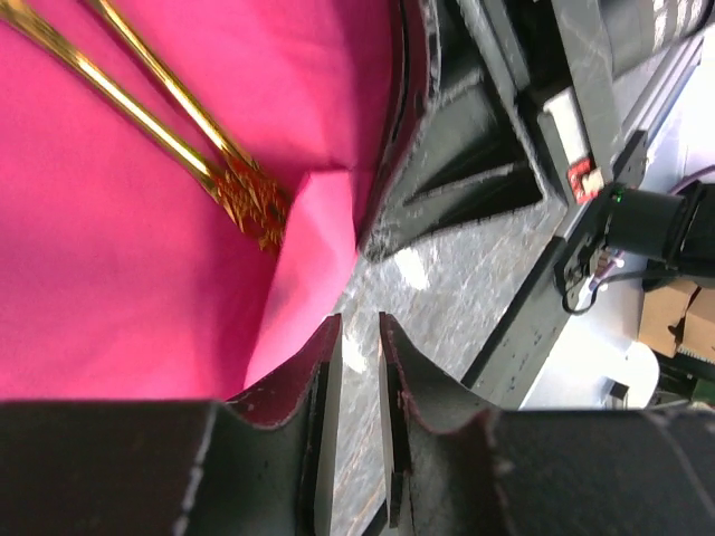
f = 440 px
Input: How far is the pink sheet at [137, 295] from where the fingertips are? Report lengths in inches.
Output: around 2.8 inches
